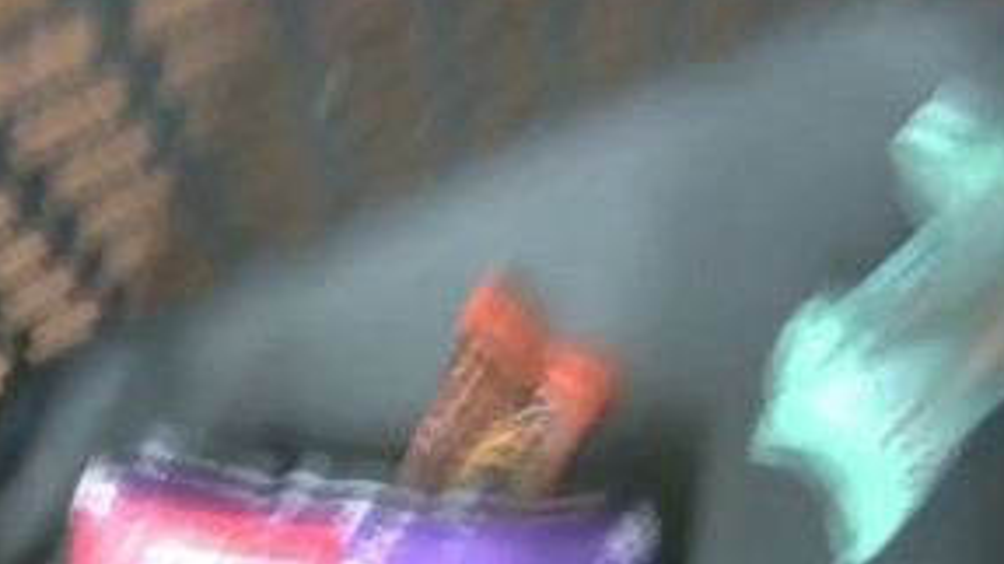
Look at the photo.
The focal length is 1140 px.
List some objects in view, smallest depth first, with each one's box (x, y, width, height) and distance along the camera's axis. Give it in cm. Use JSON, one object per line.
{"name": "brown orange object", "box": [448, 343, 171, 154], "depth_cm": 31.4}
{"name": "brown orange object", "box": [402, 277, 147, 213], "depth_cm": 32.9}

